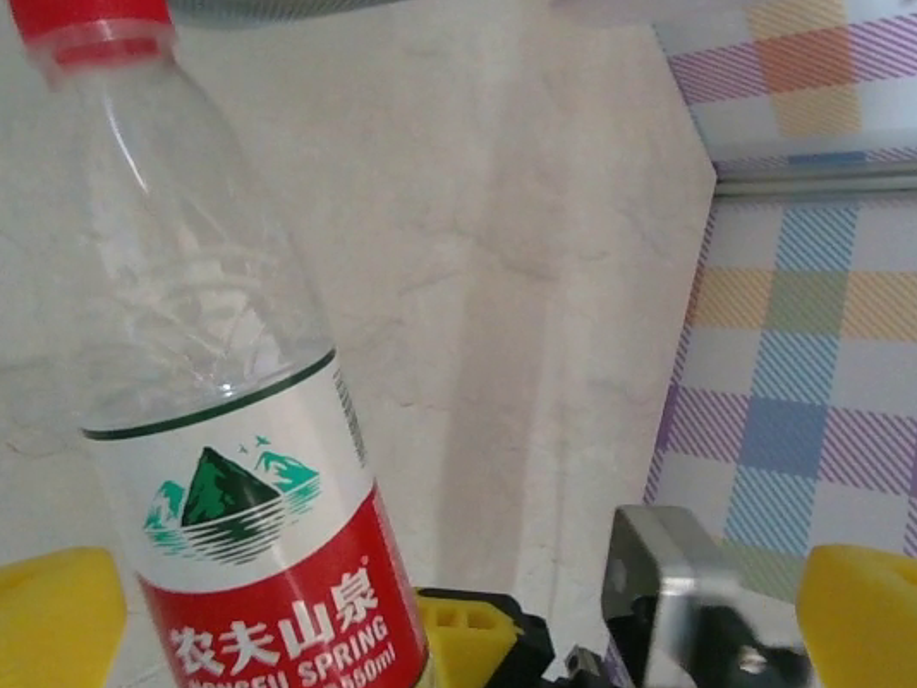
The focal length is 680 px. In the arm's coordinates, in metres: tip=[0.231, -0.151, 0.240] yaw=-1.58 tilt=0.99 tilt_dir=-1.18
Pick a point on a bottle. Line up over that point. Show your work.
Bottle: pixel (224, 429)
Going straight down, the gripper lands at: (130, 469)
Offset right in the picture ≈ 0.014 m
Offset up in the picture ≈ 0.007 m
Picture right, in the arm's axes = (cos(yaw), sin(yaw)) = (cos(-1.58), sin(-1.58)) = (-0.009, -1.000)
Picture up, in the arm's axes = (-sin(yaw), cos(yaw)) = (1.000, -0.009)
Move = offset right × picture right + offset up × picture up = 0.014 × (-0.009, -1.000) + 0.007 × (1.000, -0.009) = (0.007, -0.014) m
Target = tip + move = (0.231, -0.151) + (0.007, -0.014) = (0.238, -0.165) m
Length of the move = √(0.007² + (-0.014)²) = 0.016 m
Lined up before moving (within 0.02 m)? 0.016 < 0.02, so yes
